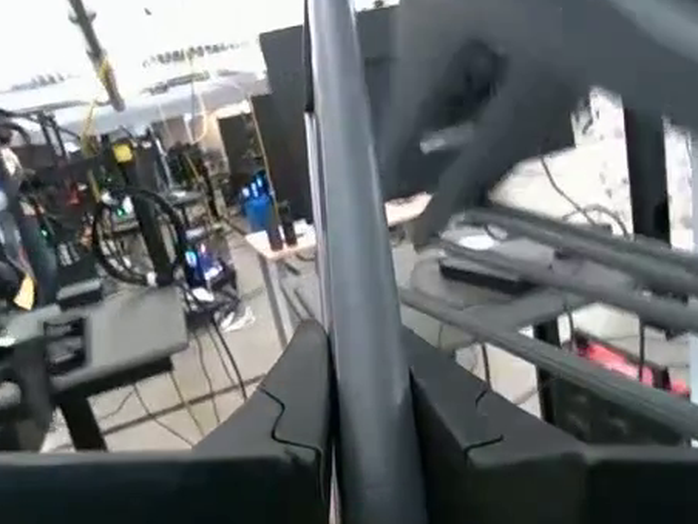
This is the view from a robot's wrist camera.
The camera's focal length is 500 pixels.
Compare the depth of the spot at (172, 296) and the spot at (346, 432); which is closer to the camera?
Pretty sure it's the spot at (346, 432).

Depth estimate for the spot at (334, 381), please. Measure in m. No need to be exact.
The spot at (334, 381) sits about 0.08 meters away.

depth check: the spot at (334, 285) vs the spot at (77, 441), which is farther
The spot at (77, 441) sits farther back.

If you measured straight from the spot at (379, 466) to the spot at (172, 296) with a ruler, what would you get? Measure in m. No need to be exact.
Roughly 1.23 meters in a straight line.

How far is the spot at (334, 381) away from the spot at (334, 285)? Measure in m. No need to be exact.
That's roughly 0.02 meters.

What is the true 3D distance from the spot at (77, 441) to the spot at (346, 432)? Measure in m. No need to be exact.
Best guess: 1.58 meters.

